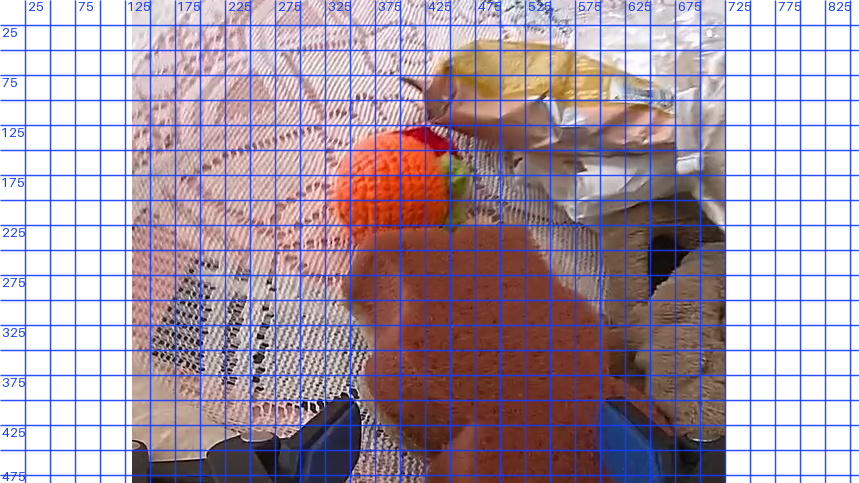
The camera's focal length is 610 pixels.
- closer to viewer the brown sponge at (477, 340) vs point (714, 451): point (714, 451)
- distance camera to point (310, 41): 289 mm
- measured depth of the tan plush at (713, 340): 177 mm
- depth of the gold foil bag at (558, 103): 217 mm
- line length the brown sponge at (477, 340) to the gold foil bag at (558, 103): 107 mm
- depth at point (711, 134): 181 mm
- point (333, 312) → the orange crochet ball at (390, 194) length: 44 mm
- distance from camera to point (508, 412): 137 mm
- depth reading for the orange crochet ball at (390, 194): 202 mm
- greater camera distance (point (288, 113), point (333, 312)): point (288, 113)
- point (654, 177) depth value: 220 mm
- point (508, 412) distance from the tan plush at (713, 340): 82 mm
